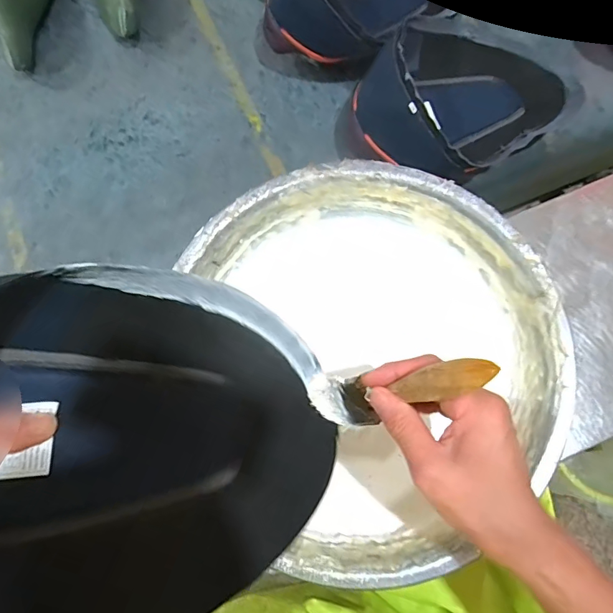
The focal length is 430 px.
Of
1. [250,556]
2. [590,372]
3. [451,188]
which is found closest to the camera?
[250,556]

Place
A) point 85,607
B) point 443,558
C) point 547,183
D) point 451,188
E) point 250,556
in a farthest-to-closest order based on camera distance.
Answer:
1. point 547,183
2. point 451,188
3. point 443,558
4. point 250,556
5. point 85,607

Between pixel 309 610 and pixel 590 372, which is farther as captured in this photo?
pixel 590 372

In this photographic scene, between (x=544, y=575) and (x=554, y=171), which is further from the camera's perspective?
(x=554, y=171)

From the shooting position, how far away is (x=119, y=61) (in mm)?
585

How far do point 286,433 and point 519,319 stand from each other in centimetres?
22.8

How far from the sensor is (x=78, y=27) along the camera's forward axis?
600 millimetres

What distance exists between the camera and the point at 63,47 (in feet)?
1.925

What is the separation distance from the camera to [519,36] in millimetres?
562

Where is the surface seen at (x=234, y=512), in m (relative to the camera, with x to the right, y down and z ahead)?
(-0.043, 0.124, 0.256)

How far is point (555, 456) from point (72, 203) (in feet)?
1.869

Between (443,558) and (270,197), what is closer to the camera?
(443,558)

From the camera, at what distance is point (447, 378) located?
236 millimetres

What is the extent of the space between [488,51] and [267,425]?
20.73 inches

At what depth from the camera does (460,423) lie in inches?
9.38

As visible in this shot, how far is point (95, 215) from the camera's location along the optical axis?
51.7cm

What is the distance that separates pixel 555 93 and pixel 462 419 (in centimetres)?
48.2

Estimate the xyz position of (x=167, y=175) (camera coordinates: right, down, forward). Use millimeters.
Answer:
(-173, -164, 532)

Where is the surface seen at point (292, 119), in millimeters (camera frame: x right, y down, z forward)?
(-18, -241, 548)

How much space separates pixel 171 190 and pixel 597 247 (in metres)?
0.492

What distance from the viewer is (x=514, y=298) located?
374 millimetres

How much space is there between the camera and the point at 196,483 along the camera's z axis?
260 millimetres

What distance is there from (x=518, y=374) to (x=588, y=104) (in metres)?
0.392
